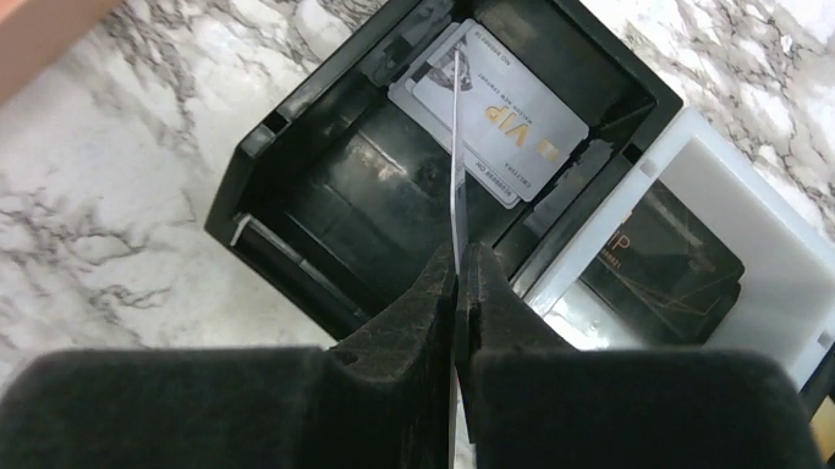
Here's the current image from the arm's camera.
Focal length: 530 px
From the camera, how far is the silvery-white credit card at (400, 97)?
11.0 inches
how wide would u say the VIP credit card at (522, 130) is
2.1 inches
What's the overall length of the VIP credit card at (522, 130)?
3.6 inches
